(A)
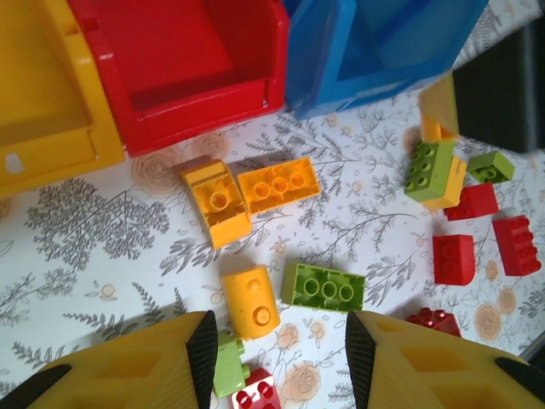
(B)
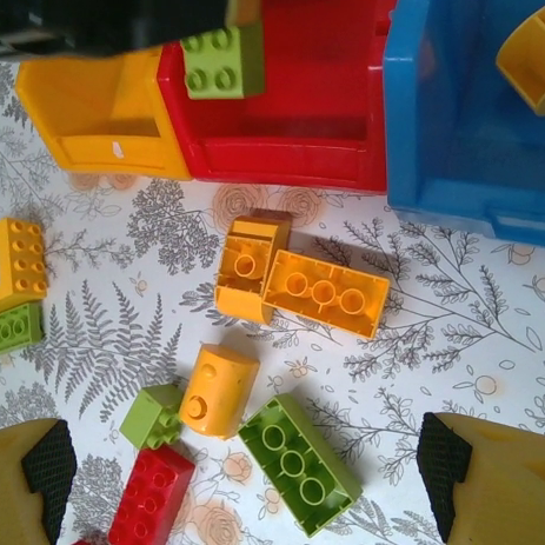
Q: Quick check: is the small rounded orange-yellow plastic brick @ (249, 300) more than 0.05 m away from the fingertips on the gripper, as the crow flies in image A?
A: yes
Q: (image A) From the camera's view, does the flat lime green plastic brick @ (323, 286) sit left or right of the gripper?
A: right
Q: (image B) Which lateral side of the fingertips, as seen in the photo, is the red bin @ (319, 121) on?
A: right
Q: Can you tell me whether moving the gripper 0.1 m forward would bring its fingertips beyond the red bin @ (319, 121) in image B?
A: no
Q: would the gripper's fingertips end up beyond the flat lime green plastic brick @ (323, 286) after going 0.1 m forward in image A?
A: no
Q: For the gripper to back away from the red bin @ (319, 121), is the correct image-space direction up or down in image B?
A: down
